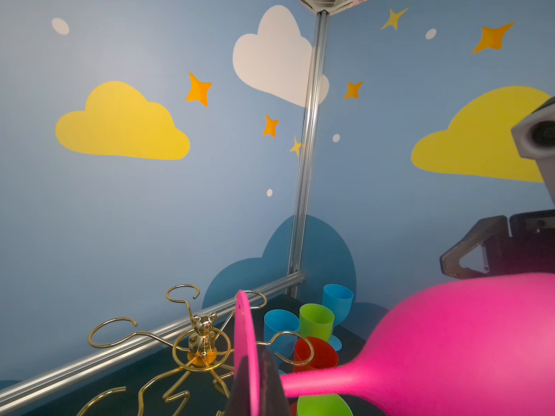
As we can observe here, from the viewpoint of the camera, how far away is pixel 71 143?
1.300 feet

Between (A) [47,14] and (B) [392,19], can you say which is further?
(B) [392,19]

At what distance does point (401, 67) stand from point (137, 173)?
717 millimetres

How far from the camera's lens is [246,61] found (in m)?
0.65

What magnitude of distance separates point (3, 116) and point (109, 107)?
0.15 m

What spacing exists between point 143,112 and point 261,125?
0.34m

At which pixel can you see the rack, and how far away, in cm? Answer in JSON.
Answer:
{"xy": [201, 335], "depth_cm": 24.4}

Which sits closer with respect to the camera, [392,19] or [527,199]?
[527,199]

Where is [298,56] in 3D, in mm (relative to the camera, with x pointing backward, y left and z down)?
(-788, -59, -436)

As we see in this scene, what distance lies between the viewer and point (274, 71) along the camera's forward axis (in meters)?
0.72

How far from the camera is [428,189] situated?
2.191 ft

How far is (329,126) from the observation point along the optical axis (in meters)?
0.84

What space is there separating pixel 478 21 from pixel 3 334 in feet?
3.68

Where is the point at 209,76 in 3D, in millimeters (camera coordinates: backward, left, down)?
(-574, 167, -289)

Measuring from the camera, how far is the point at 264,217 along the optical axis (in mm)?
807

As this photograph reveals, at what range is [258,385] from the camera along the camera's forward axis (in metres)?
0.08

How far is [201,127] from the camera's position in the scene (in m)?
0.58

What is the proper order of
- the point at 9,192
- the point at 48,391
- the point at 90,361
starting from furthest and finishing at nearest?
1. the point at 90,361
2. the point at 48,391
3. the point at 9,192
